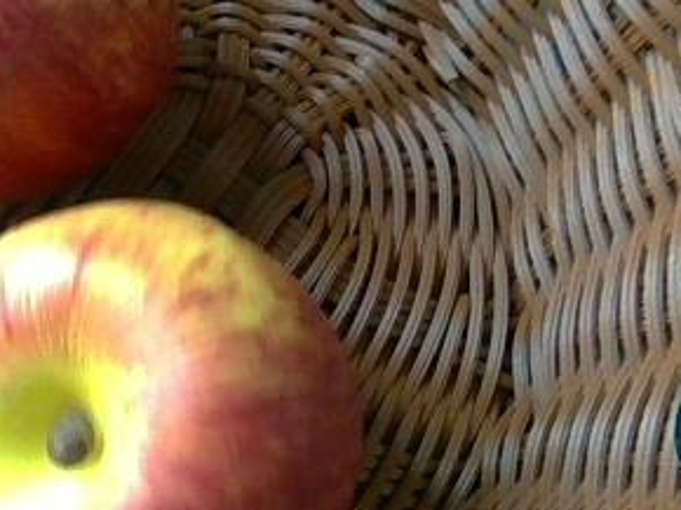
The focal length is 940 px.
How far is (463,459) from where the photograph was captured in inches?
7.78

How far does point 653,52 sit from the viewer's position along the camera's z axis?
18.0cm

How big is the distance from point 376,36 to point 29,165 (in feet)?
0.31

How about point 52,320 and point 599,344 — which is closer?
point 52,320

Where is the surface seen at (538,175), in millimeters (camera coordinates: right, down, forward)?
(42, -17, 207)

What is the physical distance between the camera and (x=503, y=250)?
21.1 cm

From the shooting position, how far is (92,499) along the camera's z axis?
12.2 centimetres

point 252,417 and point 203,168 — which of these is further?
point 203,168

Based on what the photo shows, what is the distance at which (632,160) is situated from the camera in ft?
0.60

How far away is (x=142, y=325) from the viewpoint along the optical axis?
12.5cm

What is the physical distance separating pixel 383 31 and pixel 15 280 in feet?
0.42

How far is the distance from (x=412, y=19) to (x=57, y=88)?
10.1cm

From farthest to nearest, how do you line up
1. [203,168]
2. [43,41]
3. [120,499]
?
1. [203,168]
2. [43,41]
3. [120,499]

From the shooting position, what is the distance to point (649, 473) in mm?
159

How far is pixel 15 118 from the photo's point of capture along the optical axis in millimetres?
152

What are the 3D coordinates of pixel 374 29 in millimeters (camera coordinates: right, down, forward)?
(8, -54, 227)

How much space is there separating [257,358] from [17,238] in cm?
4.3

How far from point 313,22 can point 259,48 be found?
1.5 centimetres

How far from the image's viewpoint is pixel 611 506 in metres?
0.16

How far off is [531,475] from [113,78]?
106mm

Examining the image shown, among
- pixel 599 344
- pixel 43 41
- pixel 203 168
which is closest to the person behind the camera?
pixel 43 41

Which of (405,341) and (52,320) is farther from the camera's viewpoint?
(405,341)

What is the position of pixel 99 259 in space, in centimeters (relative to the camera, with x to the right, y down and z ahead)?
(-3.4, 0.1, 12.9)
